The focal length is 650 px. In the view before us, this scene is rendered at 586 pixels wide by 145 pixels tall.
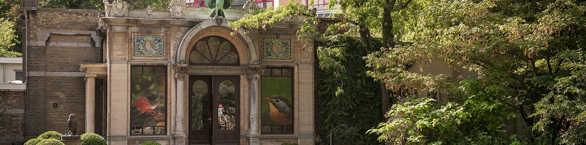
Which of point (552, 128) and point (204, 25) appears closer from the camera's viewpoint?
point (552, 128)

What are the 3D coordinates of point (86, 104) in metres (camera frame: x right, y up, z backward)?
(-7.25, -1.13, -22.78)

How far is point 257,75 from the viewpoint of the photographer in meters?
21.6

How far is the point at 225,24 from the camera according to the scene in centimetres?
2105

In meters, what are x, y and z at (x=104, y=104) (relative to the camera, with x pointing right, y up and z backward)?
(-6.75, -1.14, -23.16)

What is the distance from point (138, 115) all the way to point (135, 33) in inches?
103

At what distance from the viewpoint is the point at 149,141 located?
20891mm

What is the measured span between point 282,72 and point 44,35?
8834 mm

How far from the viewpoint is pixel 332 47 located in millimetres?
22125

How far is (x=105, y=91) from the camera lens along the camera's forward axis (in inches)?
918

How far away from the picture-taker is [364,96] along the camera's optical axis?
74.6 feet

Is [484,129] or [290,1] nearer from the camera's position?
[484,129]

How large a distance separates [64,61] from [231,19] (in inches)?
264

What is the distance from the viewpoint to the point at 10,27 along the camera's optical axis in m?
35.0

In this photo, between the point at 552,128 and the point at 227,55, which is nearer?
the point at 552,128

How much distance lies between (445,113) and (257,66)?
741 cm

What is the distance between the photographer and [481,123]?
16.7m

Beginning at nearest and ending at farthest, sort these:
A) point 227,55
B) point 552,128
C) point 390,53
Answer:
point 552,128 < point 390,53 < point 227,55

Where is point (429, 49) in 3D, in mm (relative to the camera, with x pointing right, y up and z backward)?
(3423, 571, -16281)

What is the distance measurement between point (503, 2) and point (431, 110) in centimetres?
326

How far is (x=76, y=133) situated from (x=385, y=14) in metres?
11.9

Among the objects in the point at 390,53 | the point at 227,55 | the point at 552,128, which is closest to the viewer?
the point at 552,128

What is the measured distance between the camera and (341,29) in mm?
21453
